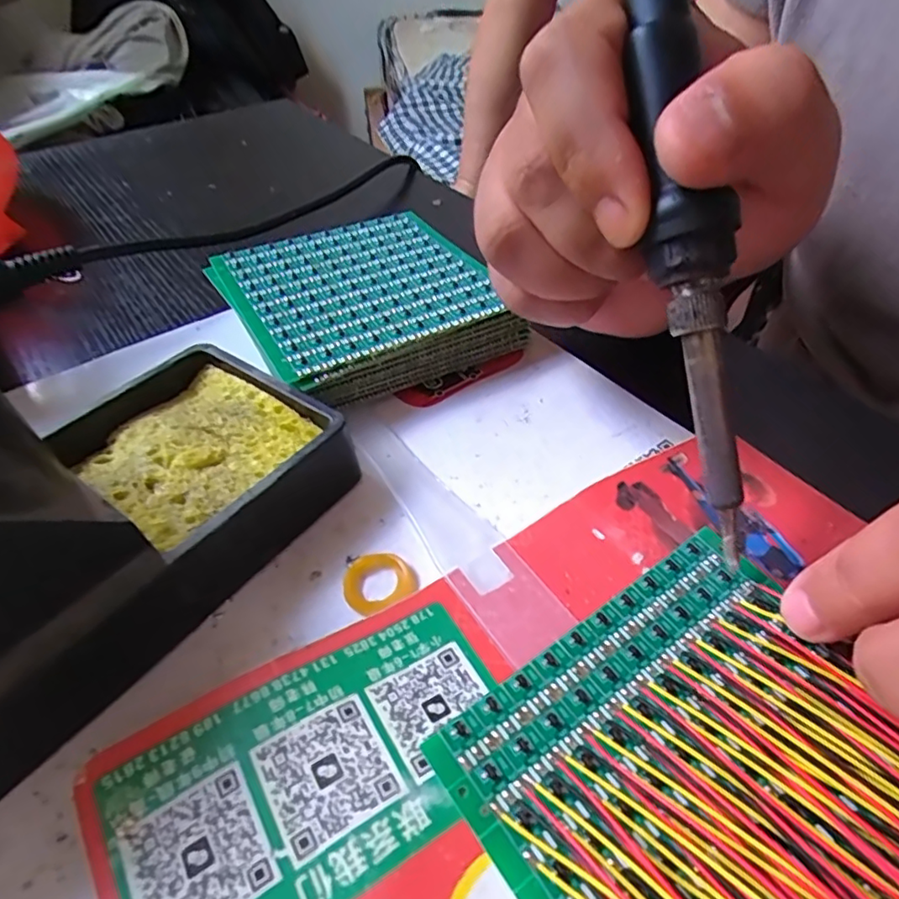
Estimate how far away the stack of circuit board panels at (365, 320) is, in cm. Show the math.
Endpoints: (204, 271), (528, 336)
Actual size ~ 13.4 cm
Size in pixels = sqrt((528 - 204)**2 + (336 - 271)**2) = 330 px
Focal length ~ 590 px
Distance from the camera = focal length * actual size / size in pixels = 590 * 13.4 / 330 = 24.0 cm
